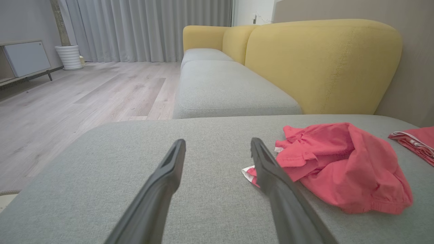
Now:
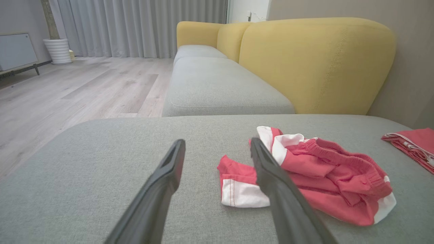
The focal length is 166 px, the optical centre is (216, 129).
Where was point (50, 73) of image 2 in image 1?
[62, 78]
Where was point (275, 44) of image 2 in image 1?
[281, 47]
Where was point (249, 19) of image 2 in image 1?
[254, 21]
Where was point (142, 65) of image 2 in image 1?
[149, 70]
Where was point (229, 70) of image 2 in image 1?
[236, 72]
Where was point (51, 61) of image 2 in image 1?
[62, 67]
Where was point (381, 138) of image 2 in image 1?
[388, 137]
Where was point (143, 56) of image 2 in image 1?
[150, 60]
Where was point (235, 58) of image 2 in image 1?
[241, 61]
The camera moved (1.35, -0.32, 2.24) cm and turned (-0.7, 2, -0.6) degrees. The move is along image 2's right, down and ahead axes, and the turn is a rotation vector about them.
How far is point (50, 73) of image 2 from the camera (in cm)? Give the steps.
In image 1: (62, 78)
Lens distortion: too large to triangulate
Depth by eye ≈ 205.6 cm
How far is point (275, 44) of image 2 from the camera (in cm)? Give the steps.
In image 1: (281, 47)
Lens distortion: small
Corrected for the turn = (281, 47) rotated by (0.7, -2, 0.6) degrees = (276, 46)
Shift in y = 46 − 44 = 2 px, too small to triangulate
Depth by eye ≈ 93.7 cm
